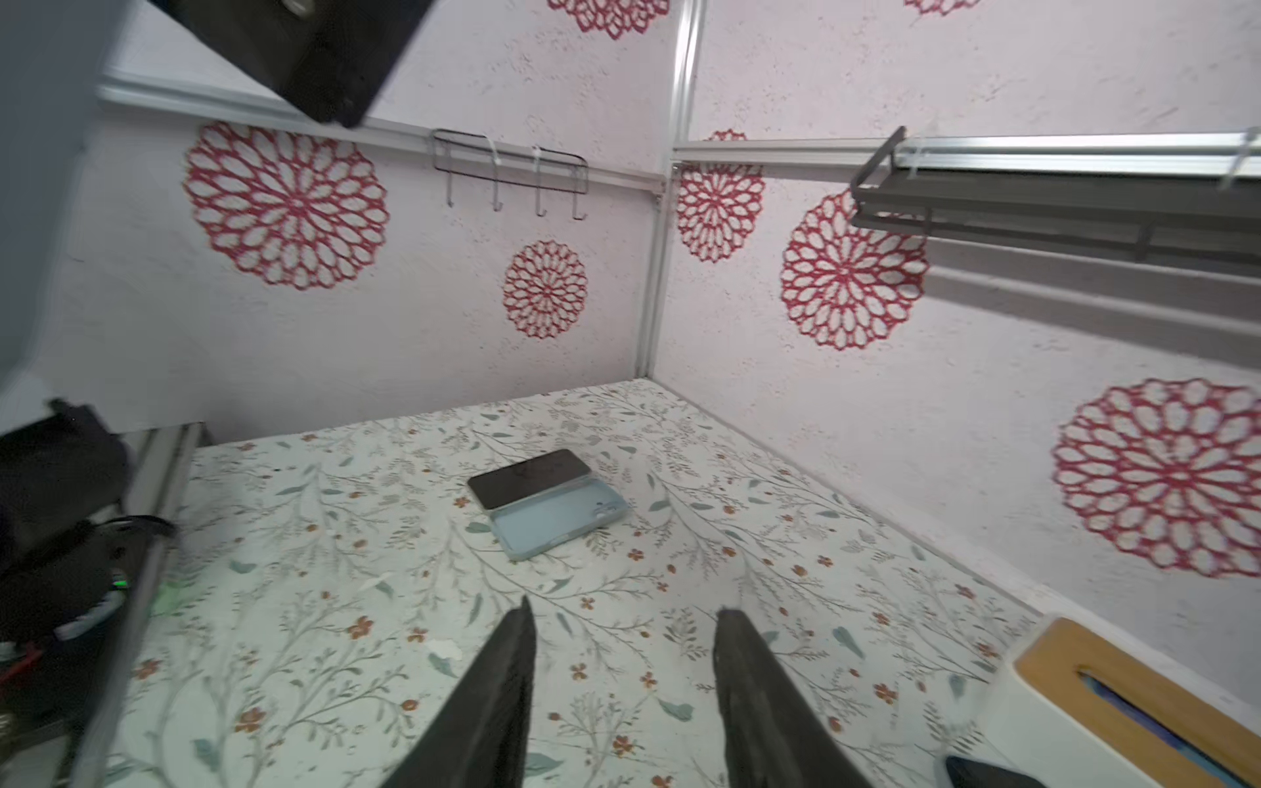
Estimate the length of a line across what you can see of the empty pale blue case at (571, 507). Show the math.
Physical size ≈ 15.0 cm
Endpoints: (498, 539), (614, 489)
Apparent size = √((614 − 498)² + (539 − 489)²) = 126 px
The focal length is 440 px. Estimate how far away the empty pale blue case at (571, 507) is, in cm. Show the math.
Distance from the camera = focal length × physical size ÷ apparent size = 440 × 15.0 ÷ 126 = 52.4 cm
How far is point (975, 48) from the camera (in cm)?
47.9
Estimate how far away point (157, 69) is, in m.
0.462
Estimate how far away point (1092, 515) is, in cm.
45.9
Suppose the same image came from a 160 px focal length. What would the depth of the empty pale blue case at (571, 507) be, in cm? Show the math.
Distance from the camera = focal length × physical size ÷ apparent size = 160 × 15.0 ÷ 126 = 19.0 cm
